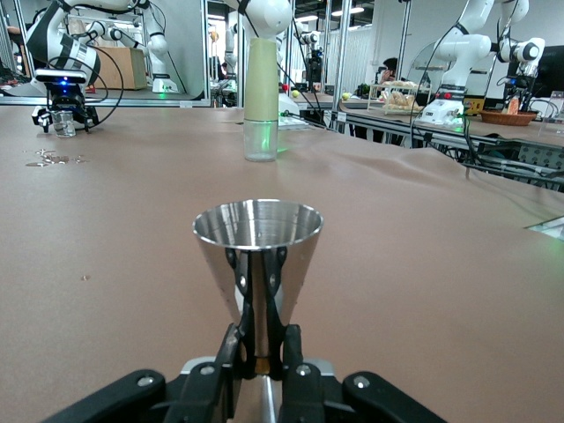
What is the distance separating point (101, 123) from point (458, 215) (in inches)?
42.93

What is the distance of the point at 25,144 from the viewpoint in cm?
77.4

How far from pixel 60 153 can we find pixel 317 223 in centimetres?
75.6

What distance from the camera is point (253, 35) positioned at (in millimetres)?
1077

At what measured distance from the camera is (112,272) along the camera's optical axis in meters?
0.300

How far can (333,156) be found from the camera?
32.09 inches

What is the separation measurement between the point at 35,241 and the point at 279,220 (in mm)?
326

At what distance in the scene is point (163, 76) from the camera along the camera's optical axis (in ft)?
9.191

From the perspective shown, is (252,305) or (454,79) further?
(454,79)

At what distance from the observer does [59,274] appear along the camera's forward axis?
292 mm

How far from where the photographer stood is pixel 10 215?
40.0cm

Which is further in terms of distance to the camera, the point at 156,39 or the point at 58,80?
the point at 156,39

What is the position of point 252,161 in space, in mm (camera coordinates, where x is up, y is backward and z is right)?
(113, -725, -69)

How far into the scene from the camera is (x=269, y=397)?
0.182 meters

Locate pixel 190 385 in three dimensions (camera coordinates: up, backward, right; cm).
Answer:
(-5.5, -10.9, -3.0)

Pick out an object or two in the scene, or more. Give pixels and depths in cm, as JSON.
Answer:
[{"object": "jigger", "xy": [257, 251], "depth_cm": 10.6}]

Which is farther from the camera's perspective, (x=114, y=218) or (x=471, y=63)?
(x=471, y=63)

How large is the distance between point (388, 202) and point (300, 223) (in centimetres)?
41.2
